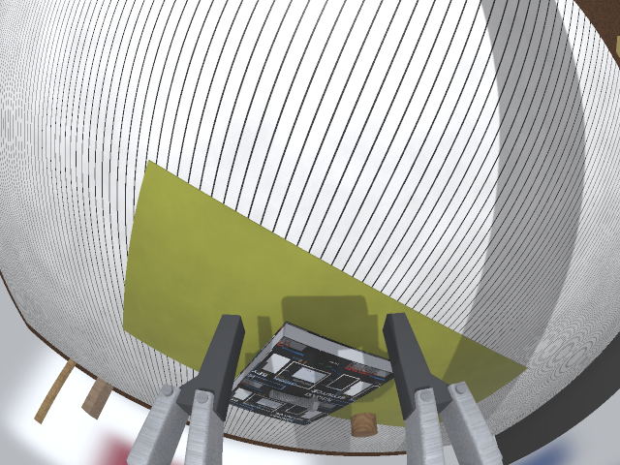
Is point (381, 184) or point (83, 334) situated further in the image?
point (83, 334)

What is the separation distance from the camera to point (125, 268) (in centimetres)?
19.4

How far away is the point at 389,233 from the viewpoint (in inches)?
6.48

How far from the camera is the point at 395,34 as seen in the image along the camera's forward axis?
10.5 centimetres

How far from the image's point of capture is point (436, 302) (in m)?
0.194

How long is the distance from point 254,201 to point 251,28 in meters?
0.107

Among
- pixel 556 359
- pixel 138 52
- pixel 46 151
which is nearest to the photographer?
pixel 138 52

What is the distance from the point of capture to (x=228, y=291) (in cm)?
19.4

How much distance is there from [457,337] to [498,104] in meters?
0.219

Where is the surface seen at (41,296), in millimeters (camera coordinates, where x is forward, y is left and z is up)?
(250, 470, -113)

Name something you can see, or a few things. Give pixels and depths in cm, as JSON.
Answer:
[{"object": "cylinder", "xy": [363, 424], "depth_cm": 28.8}, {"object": "bolt", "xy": [295, 399], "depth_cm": 23.4}, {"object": "book", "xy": [307, 375], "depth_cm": 22.0}]

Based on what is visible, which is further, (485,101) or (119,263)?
(119,263)

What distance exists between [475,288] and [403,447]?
567mm

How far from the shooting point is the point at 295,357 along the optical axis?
0.673ft

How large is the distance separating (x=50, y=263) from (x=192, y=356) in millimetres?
233

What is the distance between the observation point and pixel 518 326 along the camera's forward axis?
8.46 inches

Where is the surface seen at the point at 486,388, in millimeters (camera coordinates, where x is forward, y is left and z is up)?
(290, -293, -259)

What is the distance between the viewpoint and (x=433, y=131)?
13.1cm
